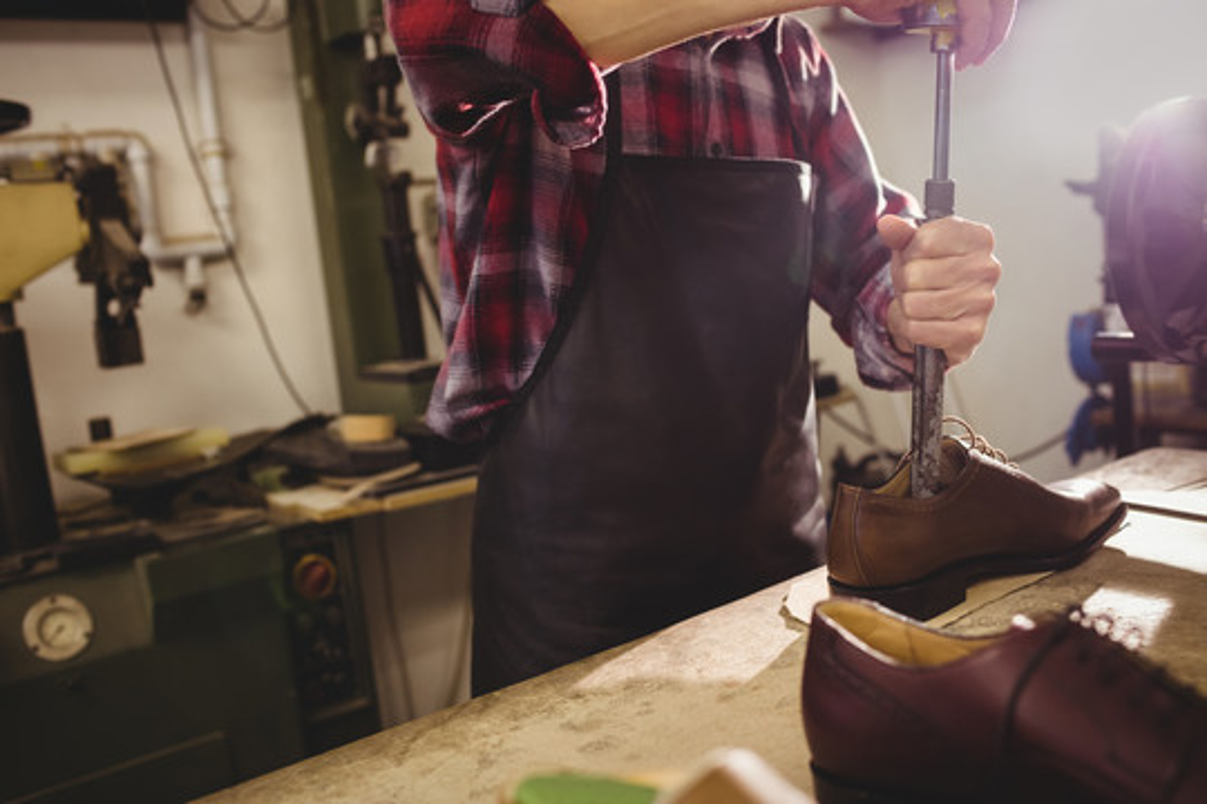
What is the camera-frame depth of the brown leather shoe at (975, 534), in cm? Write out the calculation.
Opposite edges: (832, 589), (1112, 485)
Real size across the view: about 31.1 cm
Apparent size = sqrt((1112 - 832)^2 + (589 - 485)^2) = 299 px
Focal length: about 900 px
Depth = focal length * real size / apparent size = 900 * 31.1 / 299 = 93.6 cm
